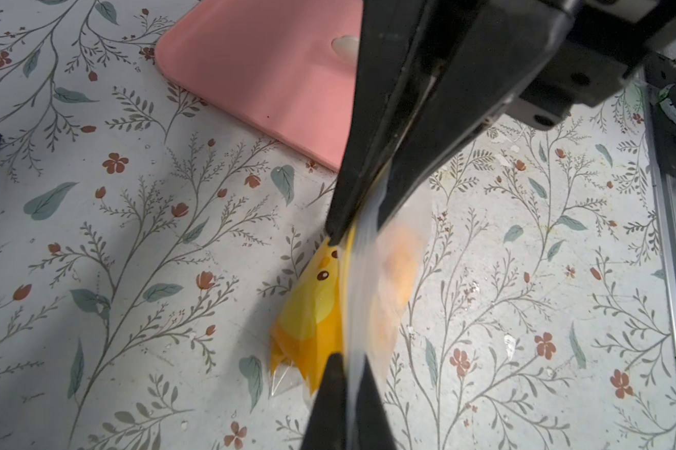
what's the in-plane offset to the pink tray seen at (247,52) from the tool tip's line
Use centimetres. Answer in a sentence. Aligning the claw with the pink tray in the gripper frame takes 9.2 centimetres left and 3.7 centimetres up.
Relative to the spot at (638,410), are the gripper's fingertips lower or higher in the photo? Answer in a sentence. In the photo, the gripper's fingertips appear higher than the spot at (638,410).
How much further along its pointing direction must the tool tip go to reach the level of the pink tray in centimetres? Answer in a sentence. Looking down the gripper's axis, the fingertips are behind the pink tray by 28.0 centimetres.
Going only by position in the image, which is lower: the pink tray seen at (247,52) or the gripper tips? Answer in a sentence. The gripper tips are lower in the image.
